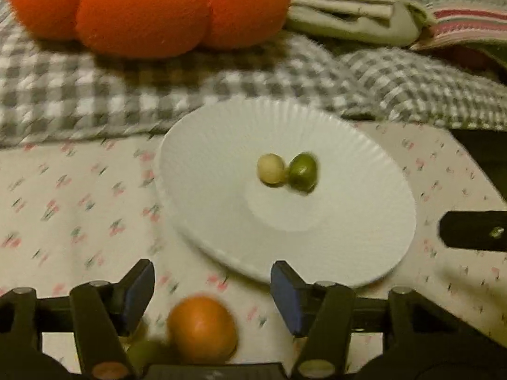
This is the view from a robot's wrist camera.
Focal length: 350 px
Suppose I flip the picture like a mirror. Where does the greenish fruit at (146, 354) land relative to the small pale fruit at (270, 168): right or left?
right
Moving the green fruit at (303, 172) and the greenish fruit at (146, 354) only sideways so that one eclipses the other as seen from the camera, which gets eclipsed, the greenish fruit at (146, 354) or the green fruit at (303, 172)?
the green fruit
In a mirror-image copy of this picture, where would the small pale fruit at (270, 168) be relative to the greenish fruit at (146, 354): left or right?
left
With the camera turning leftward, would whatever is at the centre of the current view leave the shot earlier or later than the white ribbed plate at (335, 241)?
later
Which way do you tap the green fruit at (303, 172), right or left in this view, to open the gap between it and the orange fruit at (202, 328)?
right
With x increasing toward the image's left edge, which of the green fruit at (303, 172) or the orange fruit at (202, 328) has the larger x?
the orange fruit
